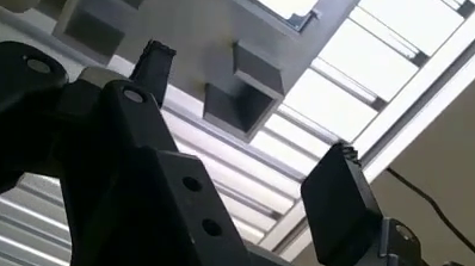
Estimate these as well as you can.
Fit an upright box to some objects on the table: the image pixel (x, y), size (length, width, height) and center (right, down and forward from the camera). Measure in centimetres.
- gray plastic bracket: [261, 90], [4.2, 3.3, 4.3], [0.3, -2.8, 28.8] cm

